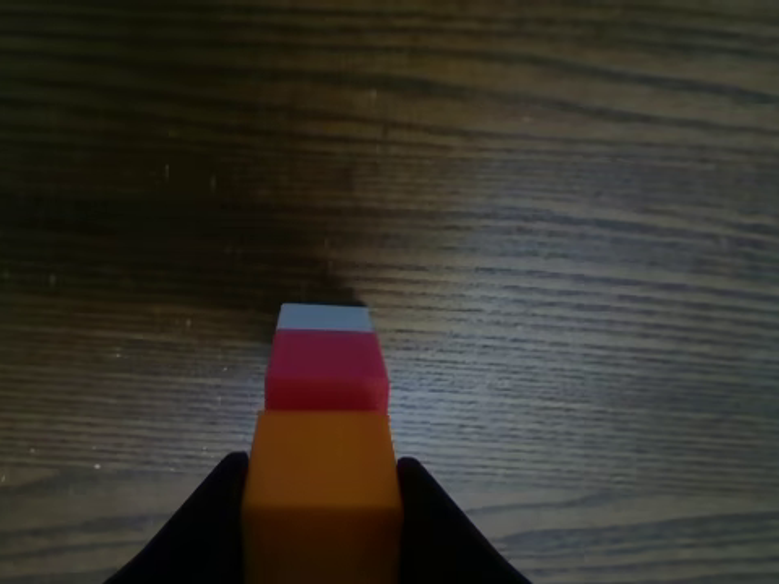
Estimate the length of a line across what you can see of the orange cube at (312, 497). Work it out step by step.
Actual size ≈ 2.4 cm
Opposite edges: (244, 497), (400, 497)
Size in pixels = 400 − 244 = 156 px
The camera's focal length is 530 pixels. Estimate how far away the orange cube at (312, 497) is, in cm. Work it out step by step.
Distance from the camera = focal length × actual size / size in pixels = 530 × 2.4 / 156 = 8.2 cm
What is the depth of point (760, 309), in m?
0.16
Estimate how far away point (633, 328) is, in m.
0.16
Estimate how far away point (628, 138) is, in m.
0.14
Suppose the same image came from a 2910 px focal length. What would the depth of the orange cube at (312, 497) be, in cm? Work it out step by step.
Distance from the camera = focal length × actual size / size in pixels = 2910 × 2.4 / 156 = 44.8 cm
